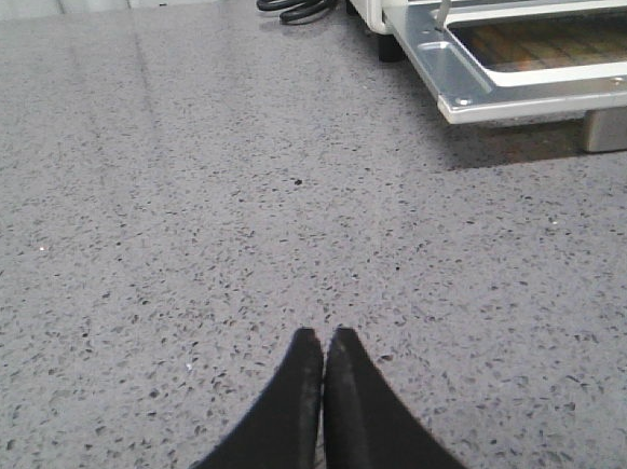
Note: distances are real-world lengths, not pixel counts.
The direct distance between pixel 555,292 and pixel 92,230 works out to 0.192m.
Pixel 209,173 lies at a distance from pixel 199,366 of about 0.126m.
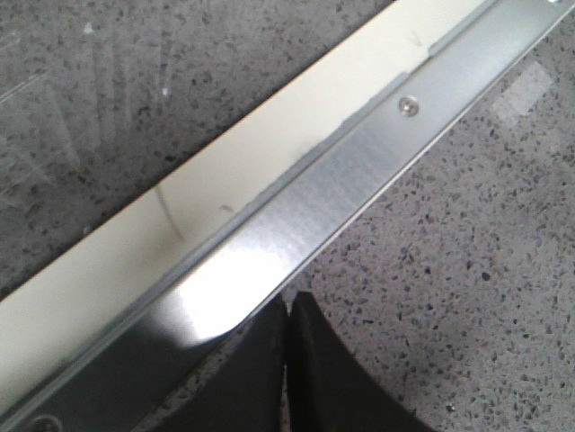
The direct distance between pixel 330,369 and pixel 406,378 works out to 0.084m.
Pixel 172,408 lies at a distance from pixel 163,232 of about 0.050m.
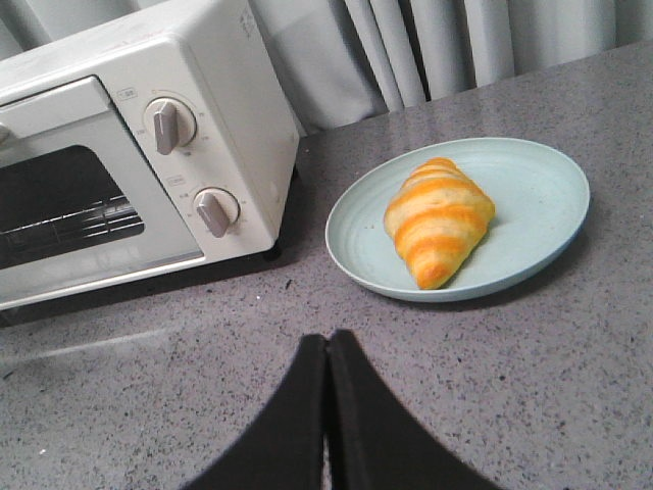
The direct distance between pixel 271,145 and pixel 606,53 works out to 0.401m.
Pixel 257,116 lies at a distance from pixel 455,144 of about 0.183m.
